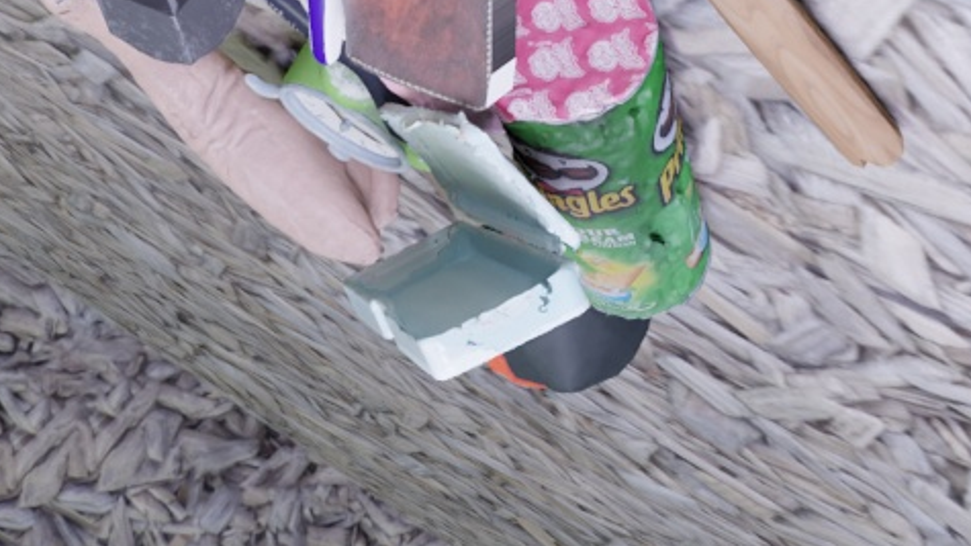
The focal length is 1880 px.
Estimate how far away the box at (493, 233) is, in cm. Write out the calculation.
Edges: (445, 112), (445, 381)
Real span: about 11.1 cm
Span in pixels = 381 - 112 = 269 px
Distance from the camera = focal length * real span / span in pixels = 1880 * 11.1 / 269 = 77.6 cm
